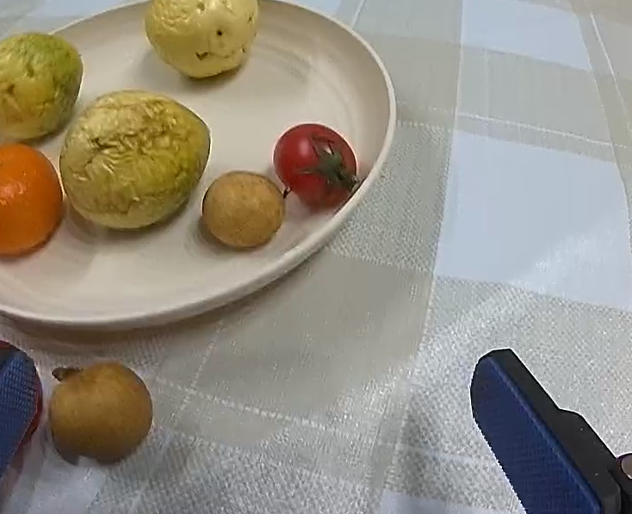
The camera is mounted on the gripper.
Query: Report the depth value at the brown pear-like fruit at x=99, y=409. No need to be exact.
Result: 13 centimeters
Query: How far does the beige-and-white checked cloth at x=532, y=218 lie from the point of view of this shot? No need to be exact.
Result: 20 centimeters
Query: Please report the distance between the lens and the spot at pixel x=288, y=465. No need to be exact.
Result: 14 centimeters
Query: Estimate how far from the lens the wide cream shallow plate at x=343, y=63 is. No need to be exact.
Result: 23 centimeters
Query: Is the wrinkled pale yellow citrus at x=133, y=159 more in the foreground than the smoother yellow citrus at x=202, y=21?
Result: yes
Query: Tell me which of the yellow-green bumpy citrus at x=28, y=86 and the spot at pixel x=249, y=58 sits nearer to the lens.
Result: the yellow-green bumpy citrus at x=28, y=86
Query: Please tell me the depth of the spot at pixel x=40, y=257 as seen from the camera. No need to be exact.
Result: 18 centimeters
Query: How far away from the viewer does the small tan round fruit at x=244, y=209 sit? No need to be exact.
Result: 17 centimeters
